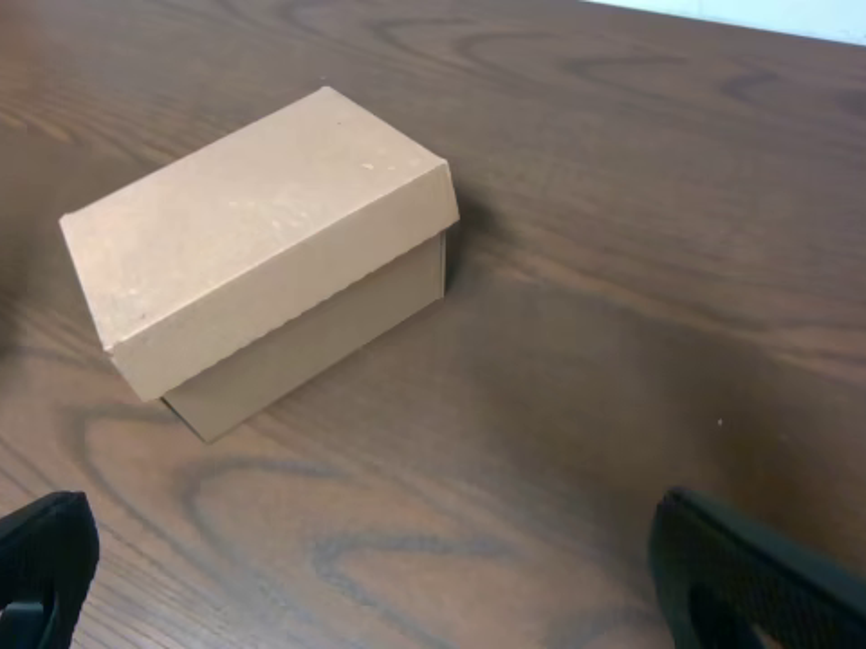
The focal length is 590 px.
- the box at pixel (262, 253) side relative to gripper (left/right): left
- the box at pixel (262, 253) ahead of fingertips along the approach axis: 8.1 in
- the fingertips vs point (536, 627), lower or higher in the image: higher
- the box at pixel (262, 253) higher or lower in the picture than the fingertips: higher
